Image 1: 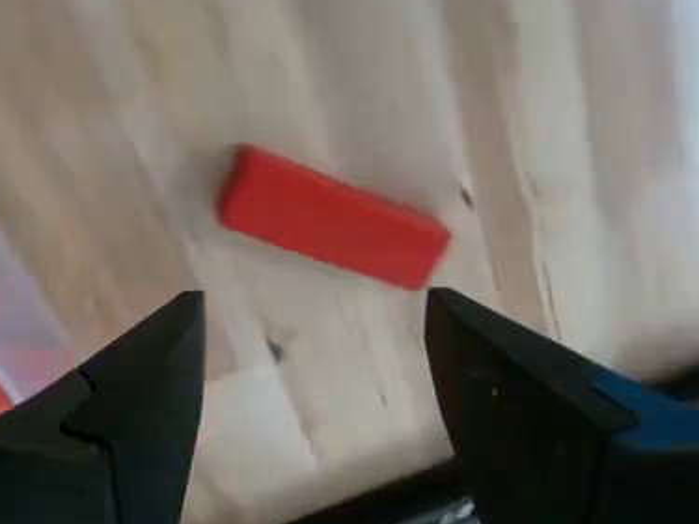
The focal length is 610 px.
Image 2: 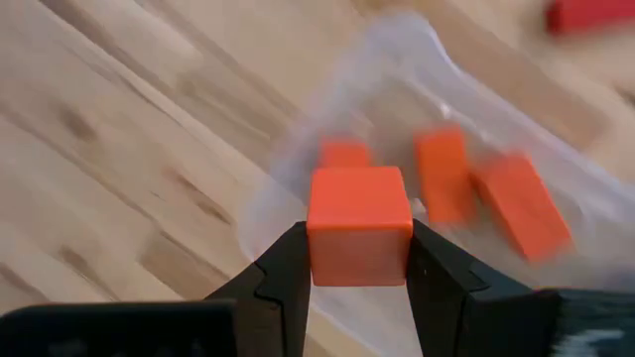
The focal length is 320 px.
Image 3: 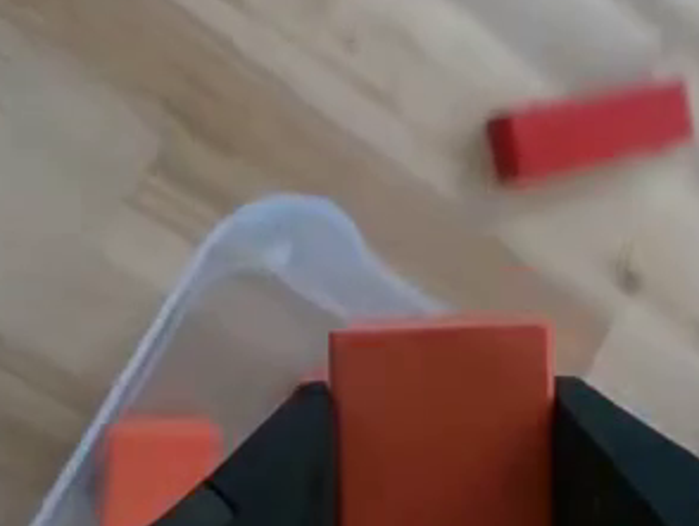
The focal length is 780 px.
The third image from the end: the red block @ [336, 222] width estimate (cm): 2.7
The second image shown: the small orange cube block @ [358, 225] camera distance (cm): 9.2
